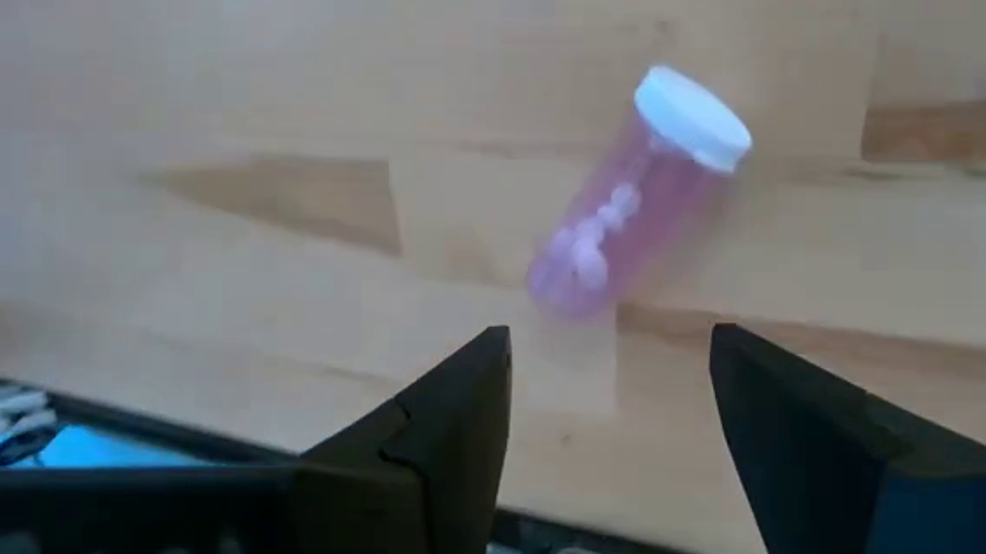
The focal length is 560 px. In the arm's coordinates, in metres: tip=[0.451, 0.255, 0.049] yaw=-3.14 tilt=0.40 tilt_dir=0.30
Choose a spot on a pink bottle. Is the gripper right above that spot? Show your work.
Pink bottle: pixel (629, 198)
Where the gripper would land: (674, 244)
Gap right in the picture ≈ -0.013 m
Gap up in the picture ≈ 0.012 m
Picture right, in the arm's axes = (cos(yaw), sin(yaw)) = (cos(-3.14), sin(-3.14)) = (-1.000, -0.002)
Picture up, in the arm's axes = (-sin(yaw), cos(yaw)) = (0.002, -1.000)
Move = gap right · picture right + gap up · picture up = -0.013 · (-1.000, -0.002) + 0.012 · (0.002, -1.000) = (0.013, -0.012) m
New position = tip + move = (0.451, 0.255) + (0.013, -0.012) = (0.464, 0.243) m
Length of the move = √(0.013² + (-0.012)²) = 0.018 m
Lined up (within 0.02 m)? 0.018 < 0.02, so yes
